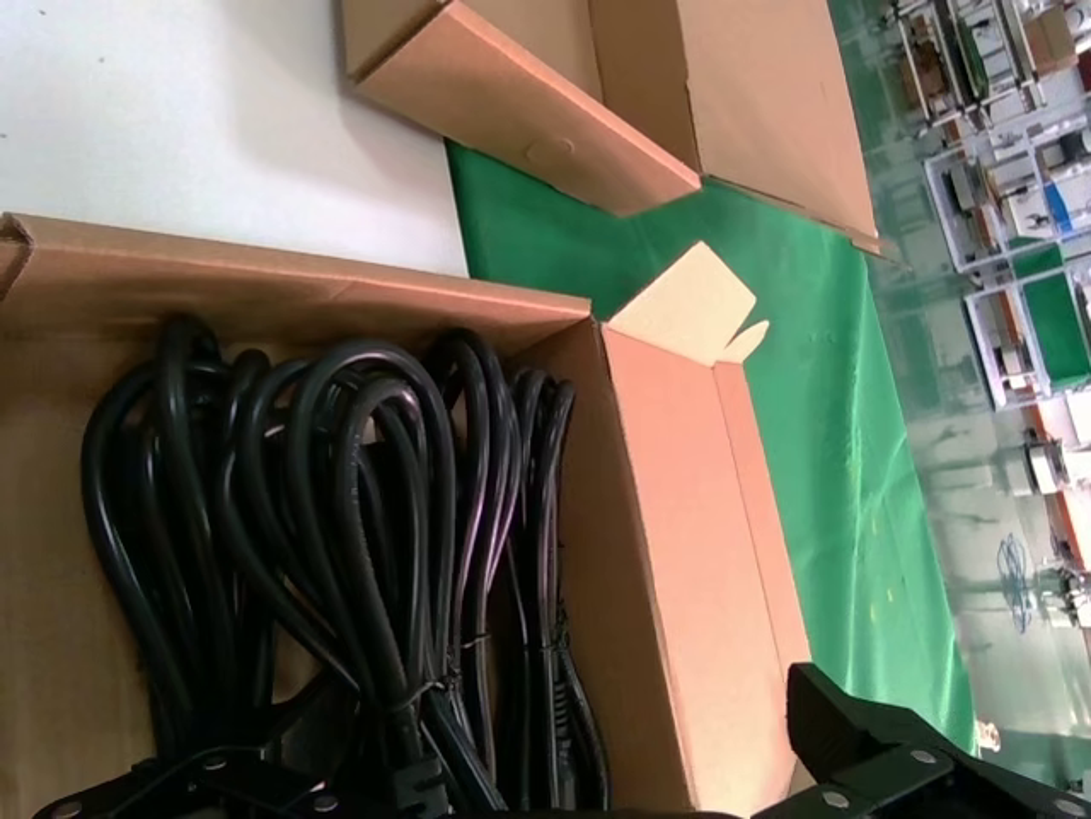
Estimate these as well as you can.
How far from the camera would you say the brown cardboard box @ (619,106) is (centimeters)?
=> 37.8 centimetres
